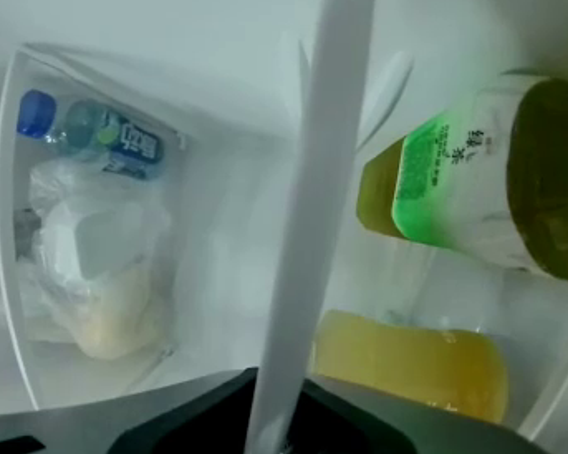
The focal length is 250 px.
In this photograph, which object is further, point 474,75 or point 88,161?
point 88,161

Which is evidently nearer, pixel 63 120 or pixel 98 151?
pixel 63 120

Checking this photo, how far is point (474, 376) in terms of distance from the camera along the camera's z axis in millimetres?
135

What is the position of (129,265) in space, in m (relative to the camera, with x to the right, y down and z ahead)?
(-0.195, 0.048, 0.283)

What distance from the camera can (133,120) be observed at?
250 millimetres

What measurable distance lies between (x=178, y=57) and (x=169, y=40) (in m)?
0.02

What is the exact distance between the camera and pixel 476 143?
8.7 cm

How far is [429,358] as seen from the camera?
0.15m

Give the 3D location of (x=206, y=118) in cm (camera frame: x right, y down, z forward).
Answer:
(-9.3, -13.3, 28.5)

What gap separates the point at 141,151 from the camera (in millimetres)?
280

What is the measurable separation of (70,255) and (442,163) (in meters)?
0.30

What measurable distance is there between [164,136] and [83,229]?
0.578 feet

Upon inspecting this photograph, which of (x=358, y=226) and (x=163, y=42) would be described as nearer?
(x=163, y=42)

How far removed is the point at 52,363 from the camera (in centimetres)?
29.2

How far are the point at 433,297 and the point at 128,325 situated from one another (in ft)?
1.39

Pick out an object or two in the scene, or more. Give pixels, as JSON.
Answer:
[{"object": "strip", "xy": [320, 176]}]

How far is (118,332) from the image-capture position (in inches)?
10.57

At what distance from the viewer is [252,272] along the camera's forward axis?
39.0cm
